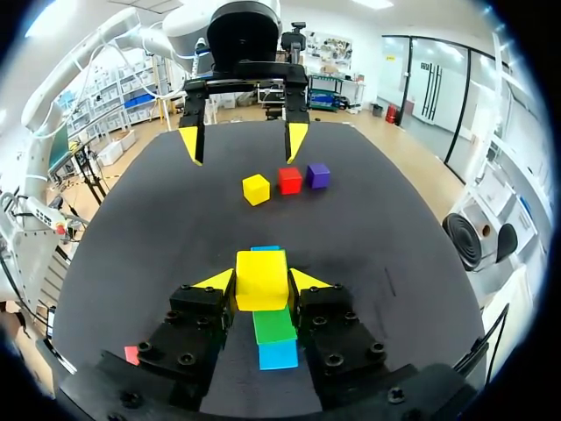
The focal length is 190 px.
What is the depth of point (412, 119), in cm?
300.5
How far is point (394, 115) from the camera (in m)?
3.180
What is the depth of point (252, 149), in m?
0.405
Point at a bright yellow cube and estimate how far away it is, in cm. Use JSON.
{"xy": [261, 272], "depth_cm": 10.4}
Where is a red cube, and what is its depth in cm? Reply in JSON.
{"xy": [289, 175], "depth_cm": 28.2}
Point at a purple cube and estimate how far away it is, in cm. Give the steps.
Location: (318, 173)
Edge pixels: (318, 164), (318, 188)
Size in the image = 188 − 164 = 24 px
Physical size ≈ 4.0 cm
Depth = focal length × physical size ÷ size in the image = 190 × 4.0 ÷ 24 = 31.7 cm
